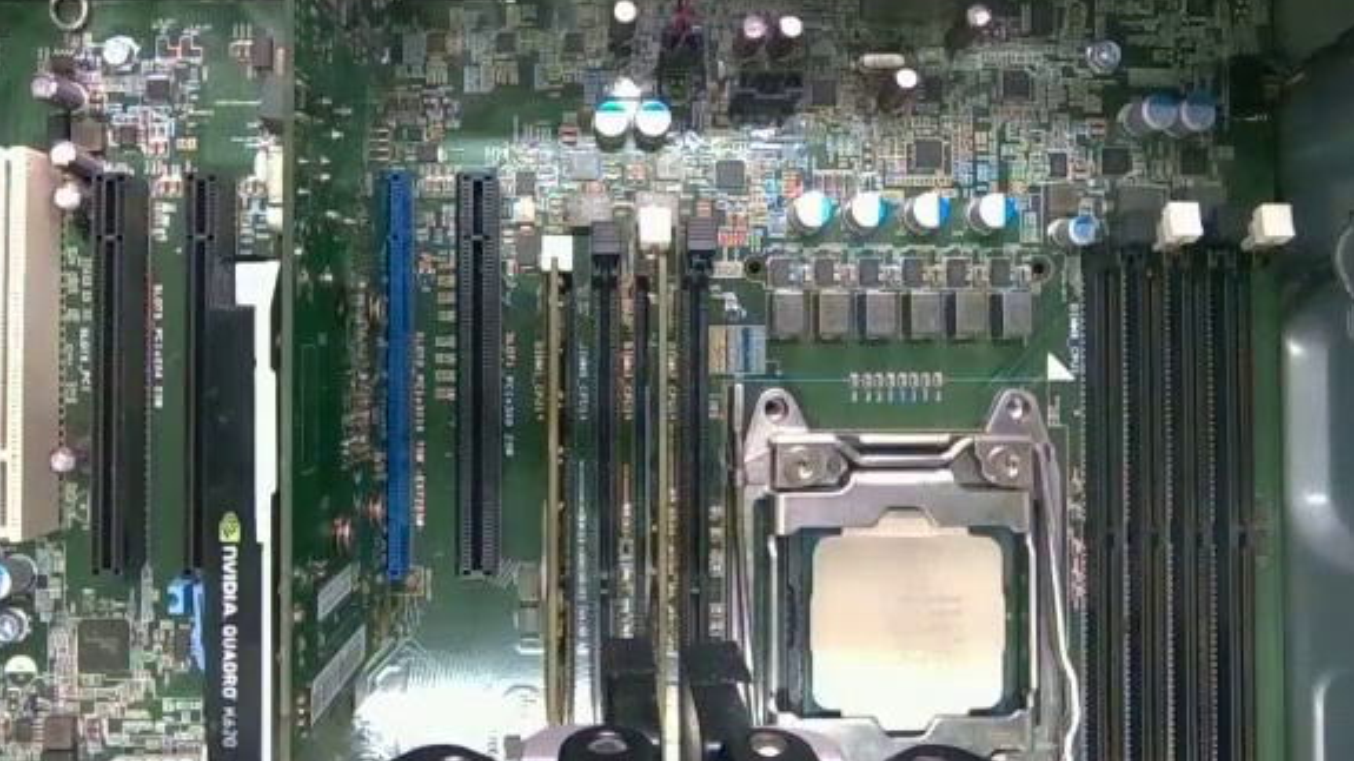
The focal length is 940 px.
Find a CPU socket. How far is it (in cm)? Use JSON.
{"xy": [905, 552], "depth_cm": 20.7}
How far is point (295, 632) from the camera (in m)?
0.145
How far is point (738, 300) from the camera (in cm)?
21.5
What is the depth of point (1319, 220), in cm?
20.7
